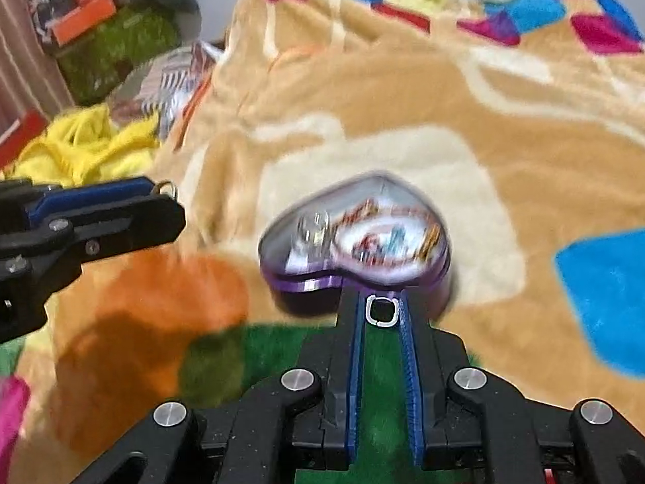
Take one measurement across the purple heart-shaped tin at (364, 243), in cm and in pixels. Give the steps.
Real size ≈ 10.0 cm
Edge pixels: (260, 241), (449, 246)
Apparent size = √((449 - 260)² + (246 - 241)²) = 189 px
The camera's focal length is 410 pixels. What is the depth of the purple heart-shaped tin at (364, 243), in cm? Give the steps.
Distance from the camera = focal length · real size / apparent size = 410 · 10.0 / 189 = 21.7 cm
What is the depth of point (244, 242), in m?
0.267
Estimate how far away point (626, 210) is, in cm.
22.3
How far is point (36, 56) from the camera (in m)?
1.284
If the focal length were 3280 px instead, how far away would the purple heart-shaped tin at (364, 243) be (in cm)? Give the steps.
Distance from the camera = focal length · real size / apparent size = 3280 · 10.0 / 189 = 173.5 cm
